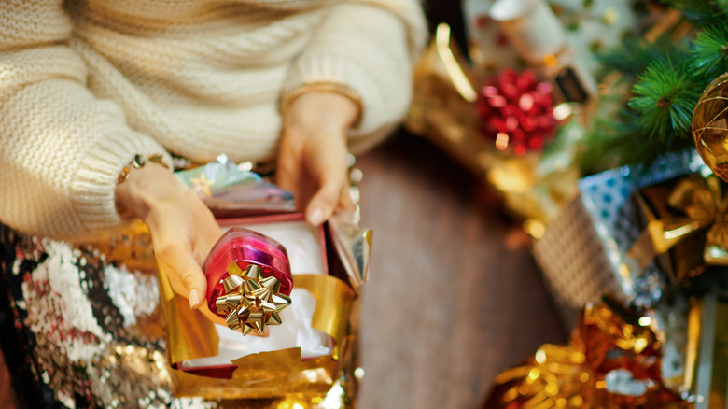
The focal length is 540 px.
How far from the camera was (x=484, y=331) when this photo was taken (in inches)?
44.0

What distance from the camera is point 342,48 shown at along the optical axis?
2.36 feet

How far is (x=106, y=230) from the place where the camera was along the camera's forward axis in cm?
59

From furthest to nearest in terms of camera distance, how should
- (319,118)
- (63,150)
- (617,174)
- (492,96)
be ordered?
(492,96) > (617,174) > (319,118) > (63,150)

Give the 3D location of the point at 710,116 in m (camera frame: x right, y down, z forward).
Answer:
(0.32, -0.08, 0.49)

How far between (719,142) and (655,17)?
2.19ft

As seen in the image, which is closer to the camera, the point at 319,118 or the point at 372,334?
the point at 319,118

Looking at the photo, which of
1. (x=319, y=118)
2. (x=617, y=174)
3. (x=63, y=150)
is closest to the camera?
(x=63, y=150)

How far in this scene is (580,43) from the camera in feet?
3.49

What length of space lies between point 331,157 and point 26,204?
0.33 metres

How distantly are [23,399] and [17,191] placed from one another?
0.74 ft

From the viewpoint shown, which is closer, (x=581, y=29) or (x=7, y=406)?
(x=7, y=406)

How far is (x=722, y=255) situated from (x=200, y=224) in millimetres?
673

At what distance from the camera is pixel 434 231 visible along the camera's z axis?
48.3 inches

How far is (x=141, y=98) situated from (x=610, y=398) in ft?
2.43

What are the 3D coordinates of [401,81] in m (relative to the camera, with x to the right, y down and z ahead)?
(0.05, -0.18, 0.78)

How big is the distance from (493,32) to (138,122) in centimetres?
73

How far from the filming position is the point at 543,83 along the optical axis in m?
1.11

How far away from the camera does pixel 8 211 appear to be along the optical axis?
0.58 metres

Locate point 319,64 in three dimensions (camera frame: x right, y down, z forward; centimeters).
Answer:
(-6, -18, 70)

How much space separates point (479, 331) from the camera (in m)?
1.12

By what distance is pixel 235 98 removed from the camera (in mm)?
690

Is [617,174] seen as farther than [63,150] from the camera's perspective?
Yes
